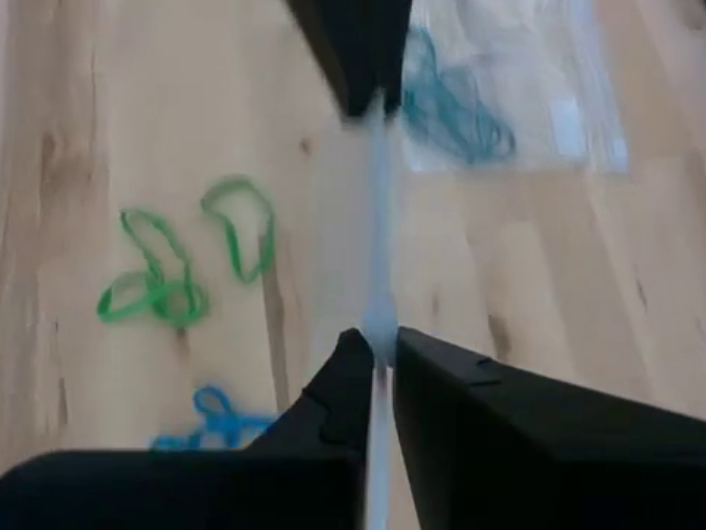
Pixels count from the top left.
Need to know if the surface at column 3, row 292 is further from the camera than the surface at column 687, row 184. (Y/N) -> N
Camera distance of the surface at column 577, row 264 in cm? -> Somewhere near 30.6cm.
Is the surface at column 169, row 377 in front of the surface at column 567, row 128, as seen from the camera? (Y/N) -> Y
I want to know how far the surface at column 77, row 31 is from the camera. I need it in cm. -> Maybe 32.7cm.
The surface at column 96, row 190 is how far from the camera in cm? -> It's 29.3cm away.
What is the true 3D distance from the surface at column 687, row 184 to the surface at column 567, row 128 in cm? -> 8.7cm
